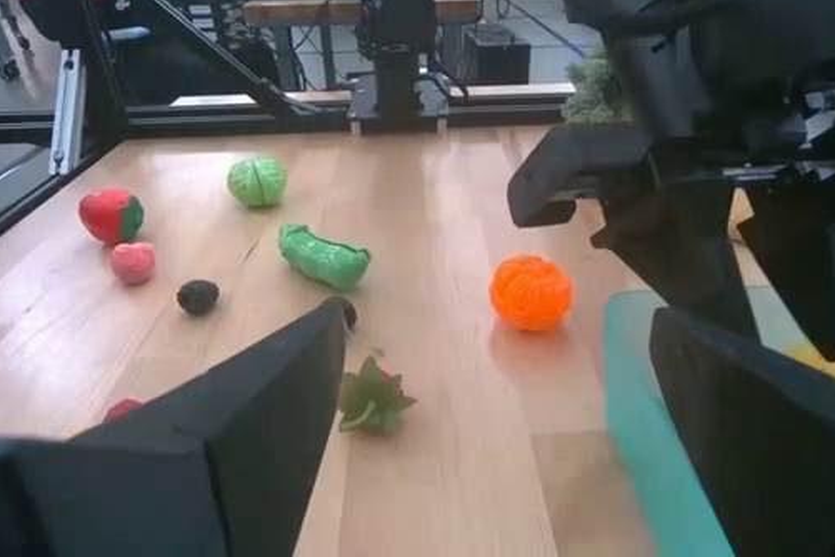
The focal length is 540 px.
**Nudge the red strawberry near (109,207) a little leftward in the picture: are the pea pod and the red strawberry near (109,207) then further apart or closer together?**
further apart

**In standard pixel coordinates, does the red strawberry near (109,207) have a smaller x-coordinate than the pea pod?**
yes

